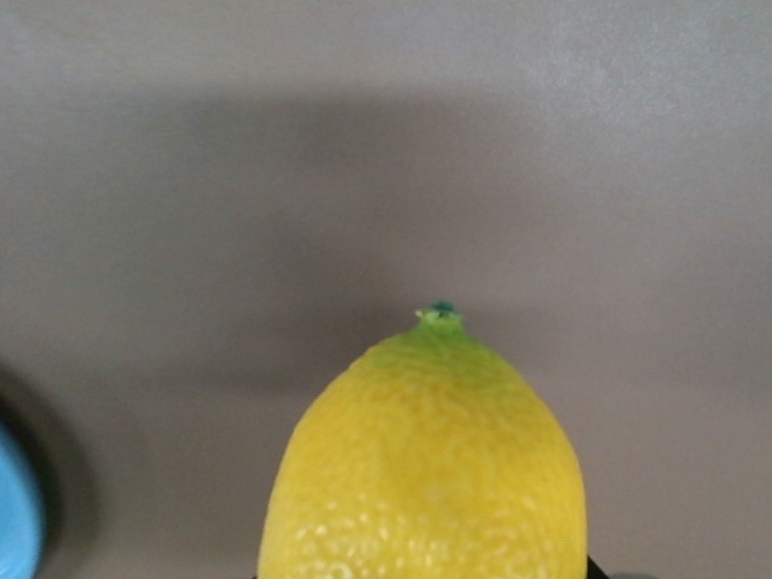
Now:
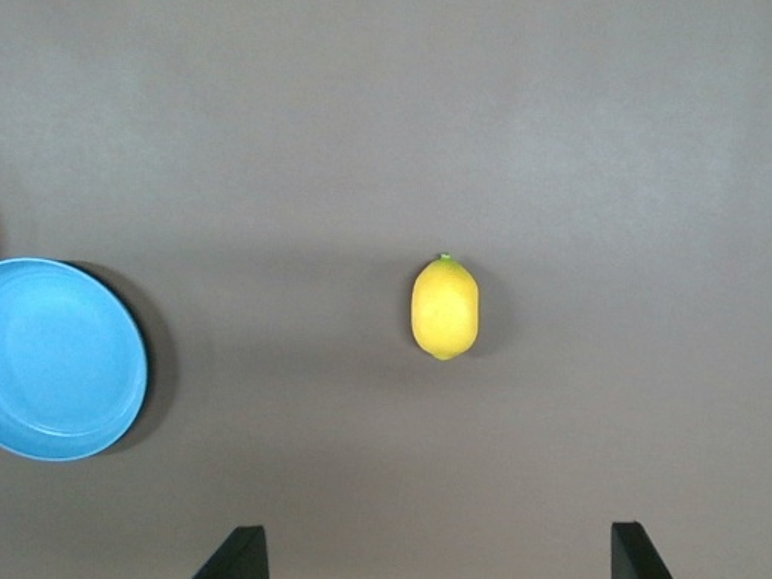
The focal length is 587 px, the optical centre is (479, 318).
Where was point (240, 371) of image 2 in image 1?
[197, 487]
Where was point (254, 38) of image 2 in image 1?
out of view
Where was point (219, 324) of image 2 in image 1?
[149, 419]
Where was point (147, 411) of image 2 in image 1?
[55, 549]
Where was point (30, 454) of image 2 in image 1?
out of view
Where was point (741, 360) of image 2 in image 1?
out of view
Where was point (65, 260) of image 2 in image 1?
out of view
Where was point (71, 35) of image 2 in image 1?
out of view
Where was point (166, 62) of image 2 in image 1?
out of view
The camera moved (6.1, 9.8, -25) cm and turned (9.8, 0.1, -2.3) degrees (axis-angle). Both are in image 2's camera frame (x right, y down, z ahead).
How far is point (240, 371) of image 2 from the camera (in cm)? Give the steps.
Same point in image 1: (197, 487)
Lens distortion: small
Without the rotation = (197, 487) rotated by (-9.8, -0.1, 2.3) degrees = (168, 590)
Parallax in y = 590 - 371 = 219 px
Pixels from centre = 590 - 318 = 272 px
Depth = (focal length * move down - pixels from centre * move ahead) / parallax = (587 * 9.8 - 272 * (-25)) / 219 = (5752.6 - (-6800)) / 219 = 12552.6 / 219 = 57.3 cm
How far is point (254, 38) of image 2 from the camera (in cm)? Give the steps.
Same point in image 1: out of view, so can't triangulate
Estimated depth: about 51.5 cm
